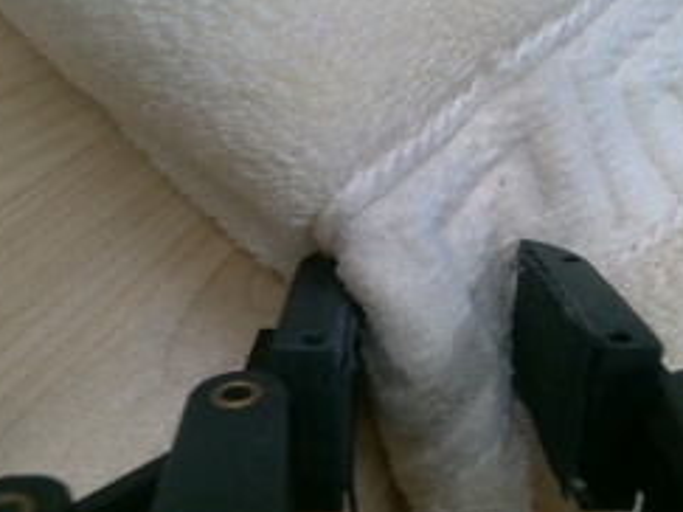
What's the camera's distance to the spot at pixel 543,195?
roughly 10.5 centimetres
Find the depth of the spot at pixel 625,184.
roughly 11.0 centimetres
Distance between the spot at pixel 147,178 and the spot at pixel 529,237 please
roughly 7.4 centimetres
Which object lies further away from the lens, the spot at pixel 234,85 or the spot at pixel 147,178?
the spot at pixel 147,178
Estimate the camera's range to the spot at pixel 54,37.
roughly 9.4 centimetres
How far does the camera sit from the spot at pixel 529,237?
roughly 9.9 centimetres
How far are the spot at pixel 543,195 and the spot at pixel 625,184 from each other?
roughly 1.9 centimetres
